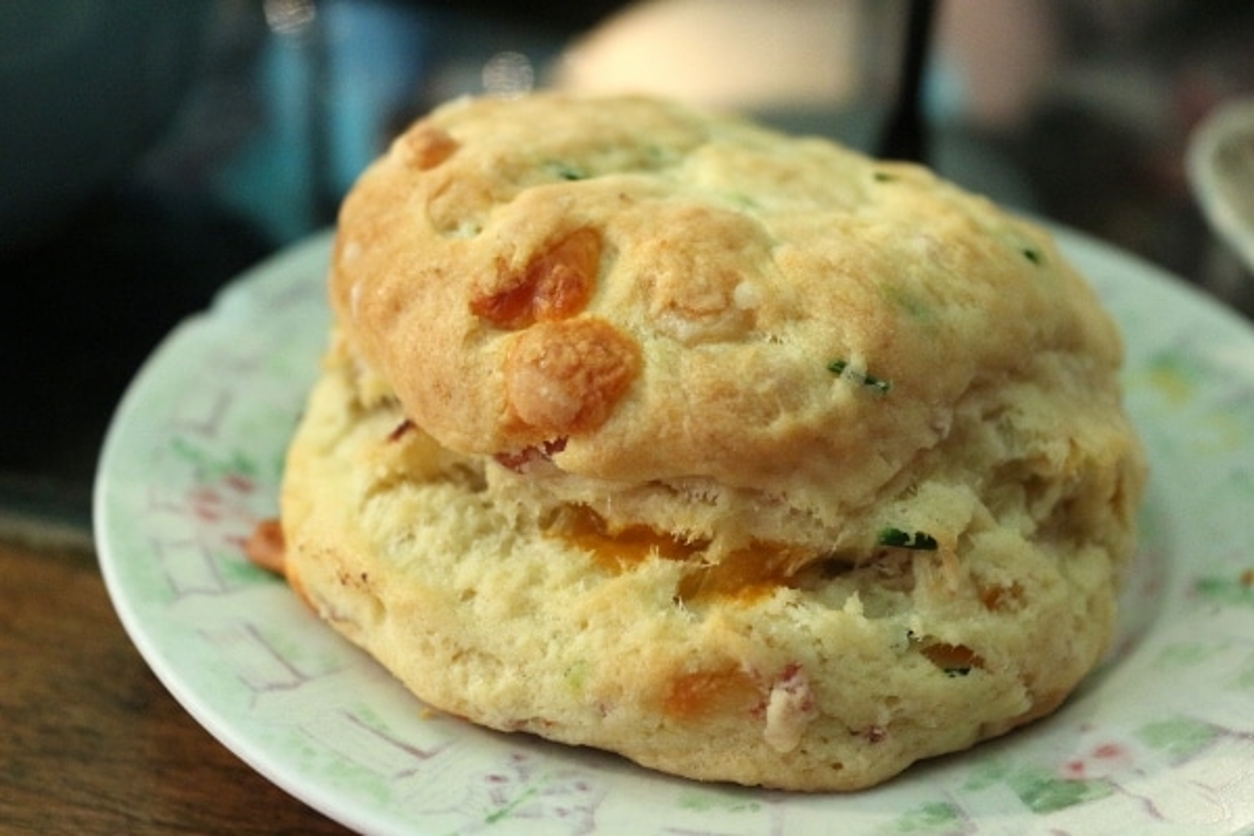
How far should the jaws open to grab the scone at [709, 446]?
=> around 70mm
